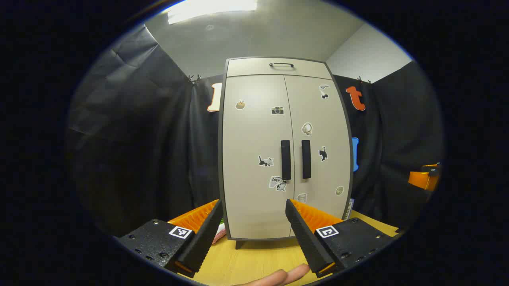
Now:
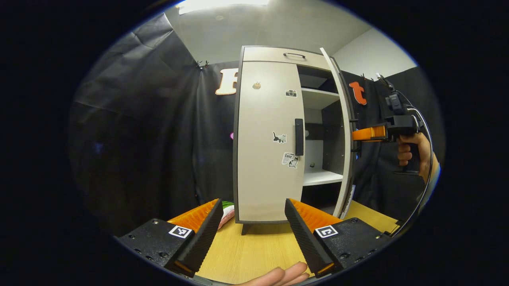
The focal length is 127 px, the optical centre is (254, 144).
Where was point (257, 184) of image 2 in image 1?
[245, 206]
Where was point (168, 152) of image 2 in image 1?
[162, 170]
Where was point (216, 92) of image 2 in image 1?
[208, 108]
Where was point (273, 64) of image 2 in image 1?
[258, 78]
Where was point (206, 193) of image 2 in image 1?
hidden
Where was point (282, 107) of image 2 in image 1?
[268, 128]
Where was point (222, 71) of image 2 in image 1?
[213, 86]
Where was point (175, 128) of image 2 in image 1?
[169, 147]
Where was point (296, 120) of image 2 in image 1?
[283, 141]
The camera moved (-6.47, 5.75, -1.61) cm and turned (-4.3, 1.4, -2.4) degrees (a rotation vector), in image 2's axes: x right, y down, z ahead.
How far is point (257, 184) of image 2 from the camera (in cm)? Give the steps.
In image 1: (245, 206)
Lens distortion: too large to triangulate
Depth by eye ≈ 44.5 cm
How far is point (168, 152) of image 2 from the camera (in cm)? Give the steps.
In image 1: (162, 170)
Lens distortion: too large to triangulate
Depth by eye ≈ 60.2 cm
